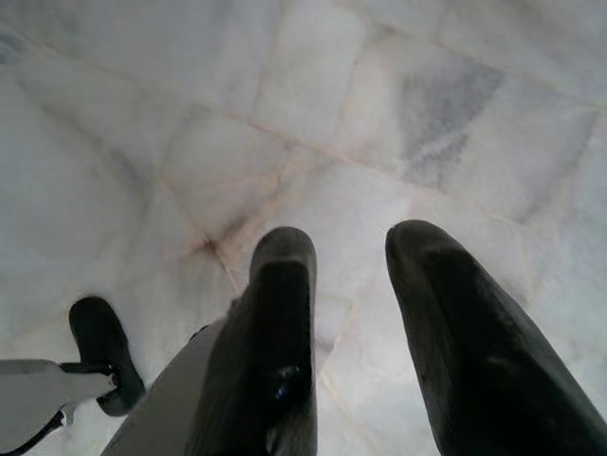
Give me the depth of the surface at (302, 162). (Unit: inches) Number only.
25.7

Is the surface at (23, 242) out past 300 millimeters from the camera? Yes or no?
yes

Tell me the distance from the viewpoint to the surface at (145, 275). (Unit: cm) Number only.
63.0

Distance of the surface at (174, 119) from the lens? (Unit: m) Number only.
0.653

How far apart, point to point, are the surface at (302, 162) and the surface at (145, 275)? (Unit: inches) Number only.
12.8

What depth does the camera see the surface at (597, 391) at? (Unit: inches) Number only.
25.8

